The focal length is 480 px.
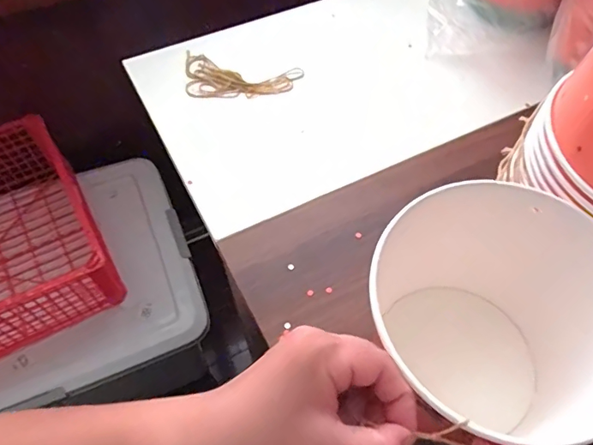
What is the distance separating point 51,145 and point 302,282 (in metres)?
0.75

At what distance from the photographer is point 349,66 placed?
60.0cm

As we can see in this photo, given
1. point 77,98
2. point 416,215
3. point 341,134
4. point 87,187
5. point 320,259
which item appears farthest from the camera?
point 87,187

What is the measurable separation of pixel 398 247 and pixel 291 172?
0.574 feet

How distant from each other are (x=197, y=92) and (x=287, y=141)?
5.04 inches

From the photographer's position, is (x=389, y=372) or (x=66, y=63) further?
(x=66, y=63)

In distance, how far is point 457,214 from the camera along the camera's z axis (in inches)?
14.48

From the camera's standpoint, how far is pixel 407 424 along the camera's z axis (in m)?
0.24

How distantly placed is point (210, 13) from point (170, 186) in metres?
0.35

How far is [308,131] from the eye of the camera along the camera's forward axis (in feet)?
1.77

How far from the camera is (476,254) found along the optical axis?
373 mm

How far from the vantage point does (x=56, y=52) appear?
0.80 m

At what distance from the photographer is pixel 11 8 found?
2.364 feet

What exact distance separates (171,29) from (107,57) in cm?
13.1

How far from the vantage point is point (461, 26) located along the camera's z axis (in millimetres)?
596

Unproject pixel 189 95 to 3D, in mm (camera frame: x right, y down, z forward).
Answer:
(-124, -147, 569)

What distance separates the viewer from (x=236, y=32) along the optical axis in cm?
63.5

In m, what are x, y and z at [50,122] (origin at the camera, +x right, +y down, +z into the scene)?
(-0.460, -0.187, 0.925)

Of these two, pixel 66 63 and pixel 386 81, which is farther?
pixel 66 63

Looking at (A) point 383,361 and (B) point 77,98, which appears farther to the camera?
(B) point 77,98

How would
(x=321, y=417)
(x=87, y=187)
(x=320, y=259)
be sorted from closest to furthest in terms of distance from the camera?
(x=321, y=417) < (x=320, y=259) < (x=87, y=187)

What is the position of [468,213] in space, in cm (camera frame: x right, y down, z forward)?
(13.3, -0.7, 36.3)

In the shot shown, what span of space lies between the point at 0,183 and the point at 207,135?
2.092 feet
